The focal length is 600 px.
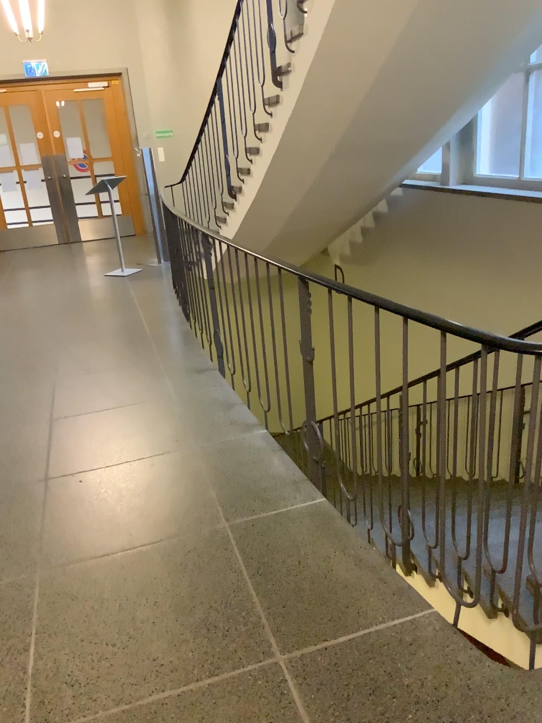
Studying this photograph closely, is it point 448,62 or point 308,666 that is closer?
point 308,666

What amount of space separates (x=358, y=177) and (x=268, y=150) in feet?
2.70

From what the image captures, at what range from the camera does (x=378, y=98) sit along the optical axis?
3.78 m

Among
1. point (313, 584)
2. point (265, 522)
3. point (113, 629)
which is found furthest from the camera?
point (265, 522)

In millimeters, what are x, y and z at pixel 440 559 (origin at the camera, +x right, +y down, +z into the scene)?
(625, 753, 2195)

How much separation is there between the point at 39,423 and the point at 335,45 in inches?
105

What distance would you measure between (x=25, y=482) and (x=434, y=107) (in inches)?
134

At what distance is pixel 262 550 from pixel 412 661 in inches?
26.2

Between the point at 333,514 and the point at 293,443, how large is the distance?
1.90 feet

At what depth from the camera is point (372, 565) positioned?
6.64 feet

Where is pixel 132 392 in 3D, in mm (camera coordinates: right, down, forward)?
(-832, 237, 3637)

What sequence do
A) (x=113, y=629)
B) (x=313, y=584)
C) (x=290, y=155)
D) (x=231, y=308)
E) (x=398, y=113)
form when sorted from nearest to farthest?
1. (x=113, y=629)
2. (x=313, y=584)
3. (x=231, y=308)
4. (x=398, y=113)
5. (x=290, y=155)

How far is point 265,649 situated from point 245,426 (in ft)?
4.81

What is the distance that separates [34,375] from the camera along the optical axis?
4051 millimetres

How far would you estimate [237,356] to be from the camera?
3.29m

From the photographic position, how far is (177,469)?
275 cm

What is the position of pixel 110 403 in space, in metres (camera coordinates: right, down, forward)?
(-0.93, 0.29, 3.50)

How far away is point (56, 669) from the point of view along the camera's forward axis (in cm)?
173

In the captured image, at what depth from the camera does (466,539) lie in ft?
7.15

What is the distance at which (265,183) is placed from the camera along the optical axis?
4.95 meters

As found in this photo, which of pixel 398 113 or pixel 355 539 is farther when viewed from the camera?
pixel 398 113

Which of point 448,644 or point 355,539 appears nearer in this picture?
point 448,644

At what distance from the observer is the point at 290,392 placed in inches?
106
